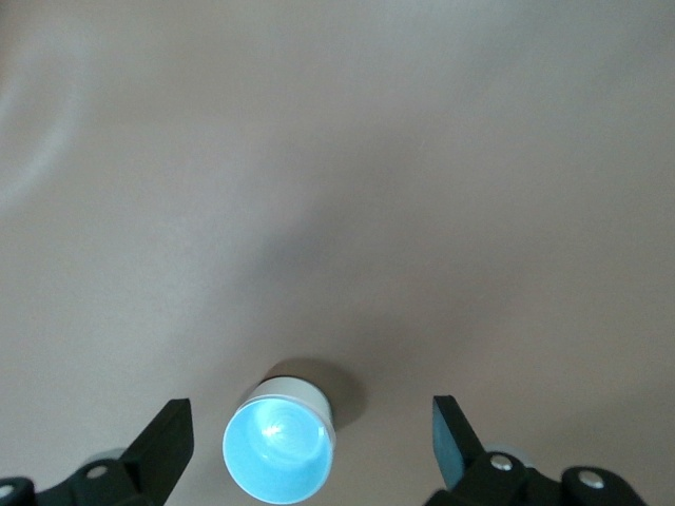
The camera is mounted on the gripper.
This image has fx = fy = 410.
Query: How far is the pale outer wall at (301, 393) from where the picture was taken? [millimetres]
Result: 445 millimetres
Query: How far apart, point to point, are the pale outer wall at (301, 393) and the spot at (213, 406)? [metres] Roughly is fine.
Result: 0.13 metres
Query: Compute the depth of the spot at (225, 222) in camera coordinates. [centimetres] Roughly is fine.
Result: 41 centimetres
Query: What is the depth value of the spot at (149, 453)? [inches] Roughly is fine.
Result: 5 inches
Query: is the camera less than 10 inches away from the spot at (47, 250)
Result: No
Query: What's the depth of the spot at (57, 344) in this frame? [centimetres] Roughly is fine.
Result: 49 centimetres
